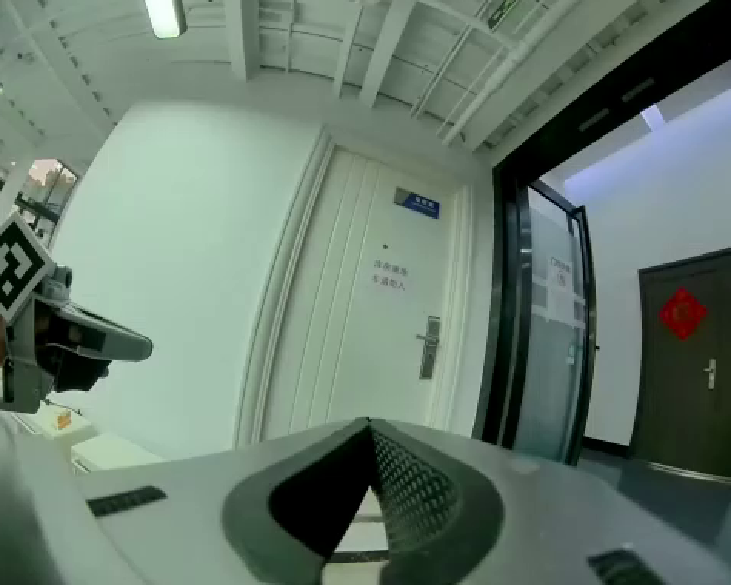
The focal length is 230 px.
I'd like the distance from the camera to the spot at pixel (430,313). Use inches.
Maybe 48.8 inches.
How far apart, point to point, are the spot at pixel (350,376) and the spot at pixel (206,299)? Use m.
It's about 0.769 metres.
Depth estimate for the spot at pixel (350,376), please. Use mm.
The spot at pixel (350,376) sits about 1074 millimetres away.
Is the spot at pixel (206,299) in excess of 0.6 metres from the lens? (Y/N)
Y
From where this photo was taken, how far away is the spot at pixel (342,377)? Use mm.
That's 1065 millimetres.
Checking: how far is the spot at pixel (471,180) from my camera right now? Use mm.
Maybe 1494 millimetres.
